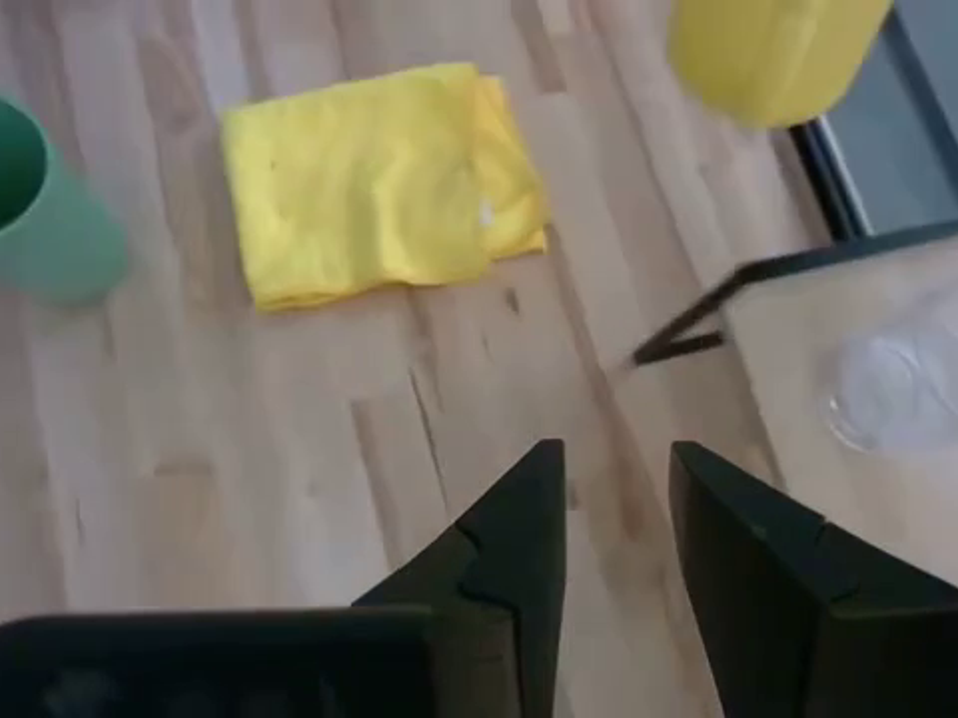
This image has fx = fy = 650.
What is the current distance between the fingertips and the yellow cloth at pixel (386, 186)?

The fingertips are 41.0cm from the yellow cloth at pixel (386, 186).

Before approaching the green cup at pixel (26, 228), how far must I move horizontally and vertically to be lined up?

It needs 28.0cm left and 0.4cm up.

How far ahead of the fingertips, along the approach axis, is the green cup at pixel (26, 228)?

22.2cm or so.

